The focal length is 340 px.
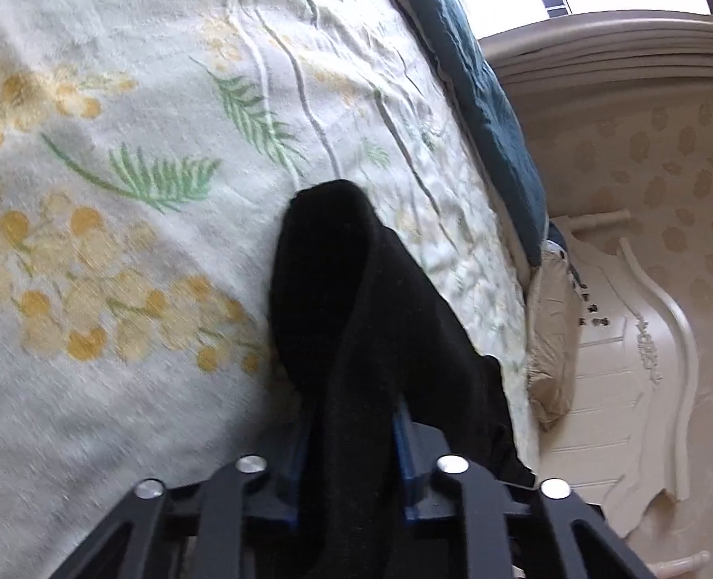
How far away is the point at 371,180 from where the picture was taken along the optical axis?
0.665 ft

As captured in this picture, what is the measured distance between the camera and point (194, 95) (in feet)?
0.304

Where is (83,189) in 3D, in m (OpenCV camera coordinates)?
(-0.066, -0.026, 0.061)

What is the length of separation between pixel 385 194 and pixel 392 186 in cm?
1.7

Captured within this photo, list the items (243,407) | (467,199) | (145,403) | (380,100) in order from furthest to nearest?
1. (467,199)
2. (380,100)
3. (243,407)
4. (145,403)

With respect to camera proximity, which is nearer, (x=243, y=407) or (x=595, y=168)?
(x=243, y=407)

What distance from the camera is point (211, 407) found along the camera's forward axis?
8.6 centimetres

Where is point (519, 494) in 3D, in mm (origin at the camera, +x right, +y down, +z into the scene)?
(41, 50, 67)

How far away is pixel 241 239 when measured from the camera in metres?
0.107

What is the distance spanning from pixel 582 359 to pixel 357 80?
1.204 m

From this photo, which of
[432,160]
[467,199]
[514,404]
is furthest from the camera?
[514,404]

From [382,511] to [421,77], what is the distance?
0.531 metres

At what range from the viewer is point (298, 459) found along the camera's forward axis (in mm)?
78

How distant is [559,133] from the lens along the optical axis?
1332mm

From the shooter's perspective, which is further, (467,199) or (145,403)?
(467,199)

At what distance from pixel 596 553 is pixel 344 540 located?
0.211 feet

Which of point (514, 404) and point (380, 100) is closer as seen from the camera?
point (380, 100)

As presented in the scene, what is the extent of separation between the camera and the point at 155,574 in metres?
0.040

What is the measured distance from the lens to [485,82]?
63.9 cm

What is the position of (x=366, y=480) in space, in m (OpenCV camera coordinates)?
(0.003, 0.053, 0.085)

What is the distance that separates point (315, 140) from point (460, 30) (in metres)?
0.654

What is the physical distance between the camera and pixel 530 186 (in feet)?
2.643

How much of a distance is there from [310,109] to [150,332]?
0.133 m
